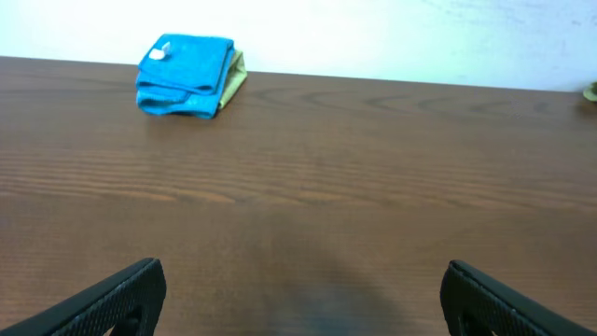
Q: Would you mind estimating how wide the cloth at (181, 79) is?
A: approximately 12.0 cm
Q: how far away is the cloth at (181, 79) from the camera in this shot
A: approximately 43.5 cm
